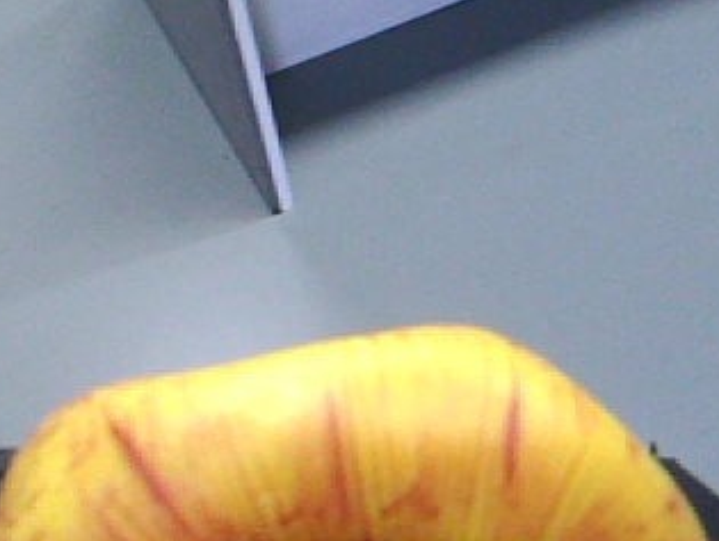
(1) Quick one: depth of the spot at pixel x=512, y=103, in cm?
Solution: approx. 175.3 centimeters
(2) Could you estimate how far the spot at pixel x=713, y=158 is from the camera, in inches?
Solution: approx. 63.7 inches
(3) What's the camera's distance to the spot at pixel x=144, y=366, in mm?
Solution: approx. 1495 millimeters
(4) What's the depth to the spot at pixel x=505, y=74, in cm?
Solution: approx. 180.0 centimeters
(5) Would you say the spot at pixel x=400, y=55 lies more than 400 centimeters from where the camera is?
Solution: no
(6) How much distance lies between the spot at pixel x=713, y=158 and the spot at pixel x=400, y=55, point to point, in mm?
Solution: approx. 539 millimeters
